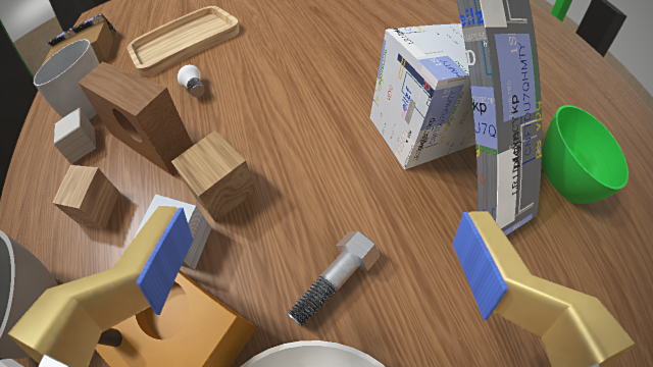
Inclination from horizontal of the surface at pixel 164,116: 90 deg
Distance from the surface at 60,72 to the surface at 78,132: 13.9 centimeters
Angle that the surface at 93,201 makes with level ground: 90 deg
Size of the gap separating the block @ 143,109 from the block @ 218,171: 2.6 centimeters
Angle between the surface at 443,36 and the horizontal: 0 deg
